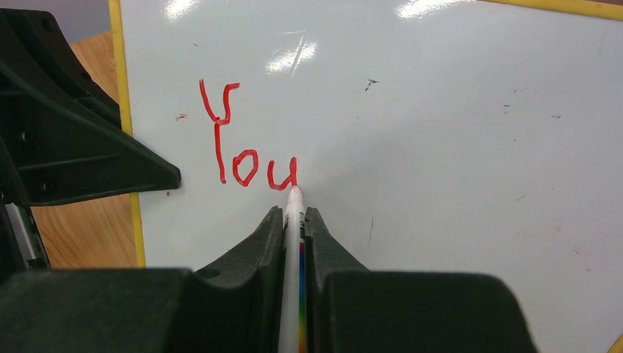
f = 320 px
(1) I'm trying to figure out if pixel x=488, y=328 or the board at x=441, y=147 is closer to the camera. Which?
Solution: Pixel x=488, y=328 is nearer the lens.
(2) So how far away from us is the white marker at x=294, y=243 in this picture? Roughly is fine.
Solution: Somewhere near 13 cm.
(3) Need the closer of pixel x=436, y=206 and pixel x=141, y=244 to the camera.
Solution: Going with pixel x=436, y=206.
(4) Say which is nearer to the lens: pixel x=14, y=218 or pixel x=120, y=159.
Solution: Closer: pixel x=120, y=159
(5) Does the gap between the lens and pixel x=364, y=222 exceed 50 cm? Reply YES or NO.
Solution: NO
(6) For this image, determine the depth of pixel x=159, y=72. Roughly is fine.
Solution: Close to 17 cm.
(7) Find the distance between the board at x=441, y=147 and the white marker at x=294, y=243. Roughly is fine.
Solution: Around 10 cm, point to point.
